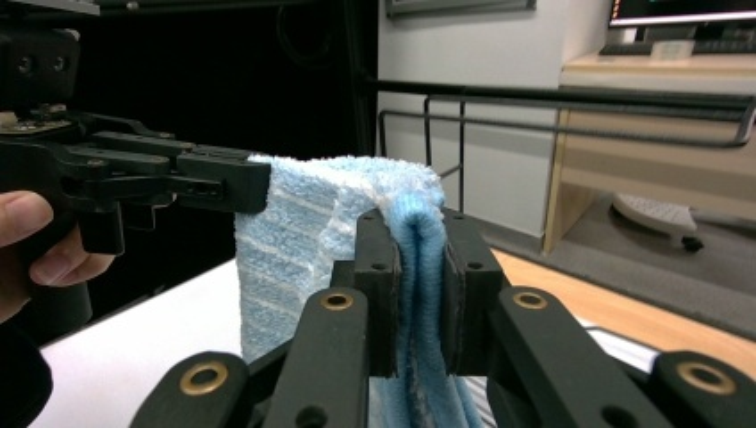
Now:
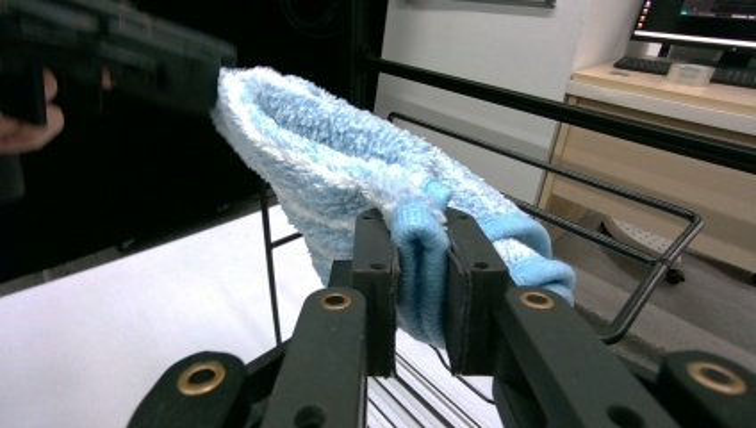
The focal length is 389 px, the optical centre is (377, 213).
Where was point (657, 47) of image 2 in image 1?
[632, 33]
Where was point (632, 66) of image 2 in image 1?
[616, 52]
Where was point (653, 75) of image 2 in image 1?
[638, 57]
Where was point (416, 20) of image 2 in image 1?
[406, 40]
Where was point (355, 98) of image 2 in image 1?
[360, 120]
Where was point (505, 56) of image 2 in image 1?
[496, 59]
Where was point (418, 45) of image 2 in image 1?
[412, 61]
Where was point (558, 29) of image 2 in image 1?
[542, 28]
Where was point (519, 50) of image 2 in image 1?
[509, 52]
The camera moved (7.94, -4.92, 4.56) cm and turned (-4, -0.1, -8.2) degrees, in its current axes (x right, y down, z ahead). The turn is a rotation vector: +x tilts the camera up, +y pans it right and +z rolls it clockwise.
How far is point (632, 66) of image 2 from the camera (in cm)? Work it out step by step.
In image 1: (616, 52)
Lens distortion: small
Corrected for the turn = (616, 52) rotated by (4, 0.1, 8.2) degrees = (647, 57)
Shift in x = 647 - 632 = 15 px
Pixels from centre = 647 - 377 = 270 px
Depth = (focal length × move right - pixels from centre × move ahead) / shift = (389 × 7.94 - 270 × 4.56) / 15 = (3088.66 - 1231.2) / 15 = 1857.46 / 15 = 123.8 cm
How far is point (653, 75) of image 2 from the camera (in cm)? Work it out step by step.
In image 1: (638, 57)
Lens distortion: small
Corrected for the turn = (638, 57) rotated by (4, 0.1, 8.2) degrees = (668, 65)
Shift in x = 668 - 653 = 15 px
Pixels from centre = 668 - 377 = 291 px
Depth = (focal length × move right - pixels from centre × move ahead) / shift = (389 × 7.94 - 291 × 4.56) / 15 = (3088.66 - 1326.96) / 15 = 1761.7 / 15 = 117.4 cm
